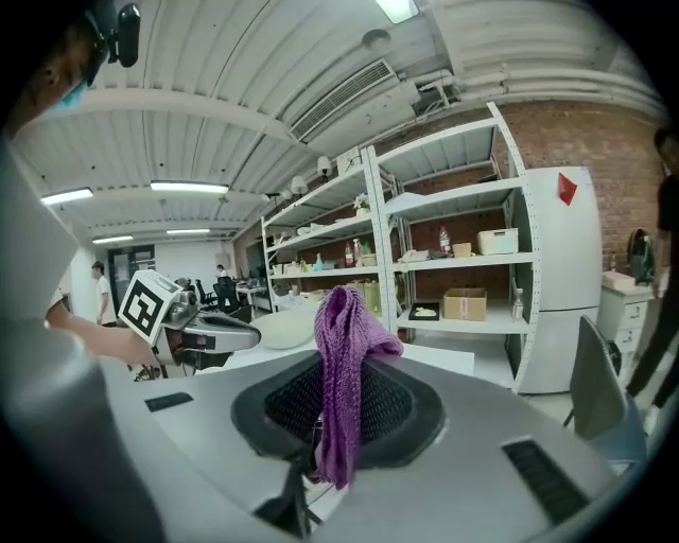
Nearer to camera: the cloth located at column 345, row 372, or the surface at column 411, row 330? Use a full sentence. The cloth located at column 345, row 372 and the surface at column 411, row 330 differ in depth, and the closer of them is the cloth located at column 345, row 372.
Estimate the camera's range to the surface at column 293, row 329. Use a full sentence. The depth at the surface at column 293, row 329 is 76.0 cm.
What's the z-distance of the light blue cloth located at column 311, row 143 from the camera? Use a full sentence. I don't see a light blue cloth.
